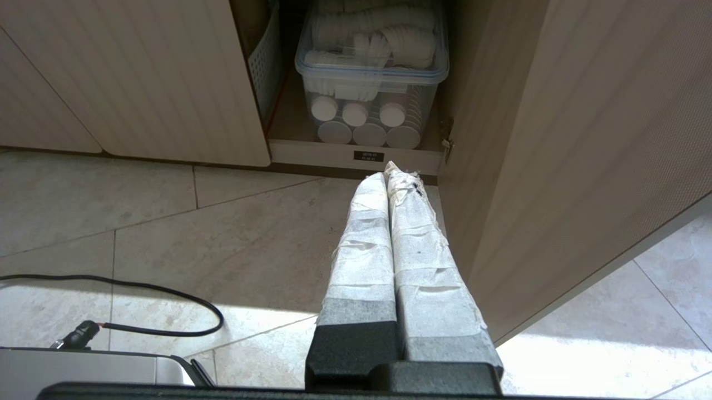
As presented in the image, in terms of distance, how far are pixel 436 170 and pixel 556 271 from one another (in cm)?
50.7

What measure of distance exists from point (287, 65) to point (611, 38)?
2.855 ft

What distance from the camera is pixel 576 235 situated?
0.34m

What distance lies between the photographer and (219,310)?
28.49 inches

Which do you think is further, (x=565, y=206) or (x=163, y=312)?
(x=163, y=312)

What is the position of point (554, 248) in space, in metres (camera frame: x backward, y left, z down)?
(-0.380, -0.207, 0.047)

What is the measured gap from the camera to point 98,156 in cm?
93.7

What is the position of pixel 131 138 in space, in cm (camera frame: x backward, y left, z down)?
(-83.1, 53.3, -15.2)

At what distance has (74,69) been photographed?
67.3cm

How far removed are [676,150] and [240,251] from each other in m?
0.75

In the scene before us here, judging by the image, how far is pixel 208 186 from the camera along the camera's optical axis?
0.90 m

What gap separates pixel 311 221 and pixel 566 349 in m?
0.59

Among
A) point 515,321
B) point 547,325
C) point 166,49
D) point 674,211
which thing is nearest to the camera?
point 674,211

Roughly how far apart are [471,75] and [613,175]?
0.39 meters

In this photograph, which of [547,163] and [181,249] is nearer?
[547,163]

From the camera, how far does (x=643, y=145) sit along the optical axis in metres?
0.26

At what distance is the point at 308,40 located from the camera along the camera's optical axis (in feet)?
2.49

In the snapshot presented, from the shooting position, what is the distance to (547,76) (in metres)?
0.39

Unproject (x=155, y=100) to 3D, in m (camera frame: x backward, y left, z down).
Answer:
(-0.724, 0.415, -0.209)

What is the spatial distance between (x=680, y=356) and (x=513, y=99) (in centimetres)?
65.3

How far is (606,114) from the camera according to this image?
0.30 metres

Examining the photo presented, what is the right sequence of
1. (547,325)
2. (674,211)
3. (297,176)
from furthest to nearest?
(297,176)
(547,325)
(674,211)

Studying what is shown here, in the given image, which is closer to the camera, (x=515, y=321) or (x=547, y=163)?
(x=547, y=163)
